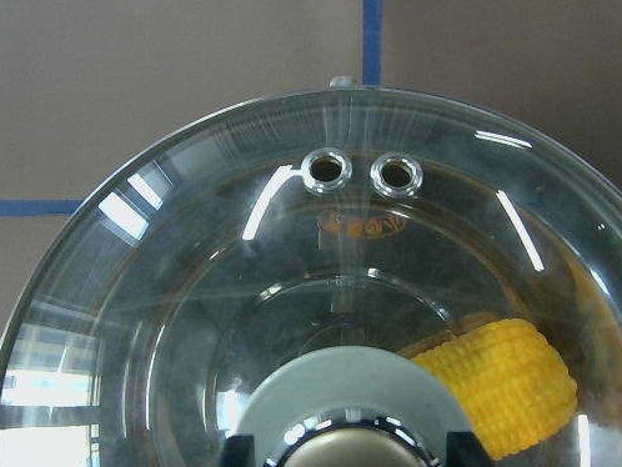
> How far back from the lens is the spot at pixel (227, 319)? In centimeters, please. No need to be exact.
24 centimeters or so.
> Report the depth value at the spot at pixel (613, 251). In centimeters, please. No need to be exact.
19 centimeters, roughly.
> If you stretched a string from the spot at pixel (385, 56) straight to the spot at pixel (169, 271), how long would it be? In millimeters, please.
Approximately 191 millimeters.
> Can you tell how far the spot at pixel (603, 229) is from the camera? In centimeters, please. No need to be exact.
Close to 19 centimeters.
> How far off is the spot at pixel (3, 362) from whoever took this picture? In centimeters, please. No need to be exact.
It's 19 centimeters away.
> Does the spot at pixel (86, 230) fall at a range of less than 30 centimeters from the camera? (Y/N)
Y
